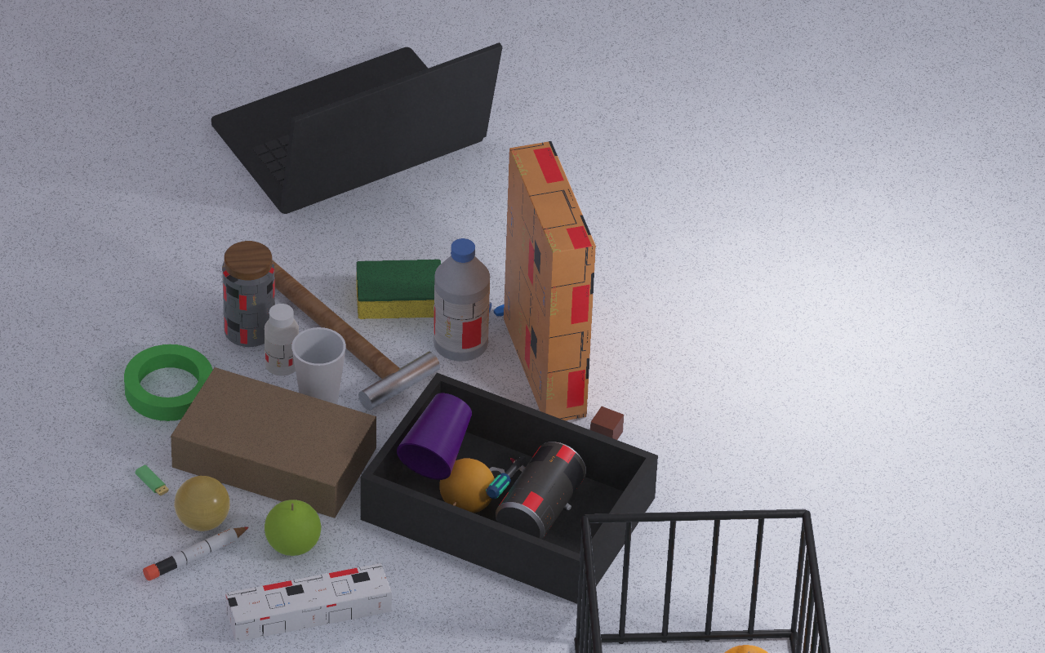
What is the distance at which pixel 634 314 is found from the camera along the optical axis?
5552 mm

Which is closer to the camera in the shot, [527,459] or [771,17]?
[527,459]

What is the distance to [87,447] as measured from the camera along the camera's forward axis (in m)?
5.359

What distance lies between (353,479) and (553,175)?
442 mm

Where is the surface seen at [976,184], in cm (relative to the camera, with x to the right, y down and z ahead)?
(59.6, -18.6, 574.4)

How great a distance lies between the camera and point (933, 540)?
17.343 feet

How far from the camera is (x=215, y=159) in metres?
5.739

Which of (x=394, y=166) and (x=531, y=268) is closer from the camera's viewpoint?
(x=531, y=268)

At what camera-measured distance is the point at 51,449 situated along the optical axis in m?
5.355

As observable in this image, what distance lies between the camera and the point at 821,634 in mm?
4881

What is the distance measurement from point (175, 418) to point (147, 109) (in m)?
0.579

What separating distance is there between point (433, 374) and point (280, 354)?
195 millimetres

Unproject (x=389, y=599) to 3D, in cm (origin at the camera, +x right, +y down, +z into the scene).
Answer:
(-15.8, 32.2, 516.3)

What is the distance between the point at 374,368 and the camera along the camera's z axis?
544.8cm

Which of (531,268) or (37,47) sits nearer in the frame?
(531,268)

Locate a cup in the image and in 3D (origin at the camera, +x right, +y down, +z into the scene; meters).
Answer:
[319,362], at (-0.251, 0.045, 5.417)

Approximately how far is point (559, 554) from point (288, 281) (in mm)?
611

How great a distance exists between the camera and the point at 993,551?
5.276 m
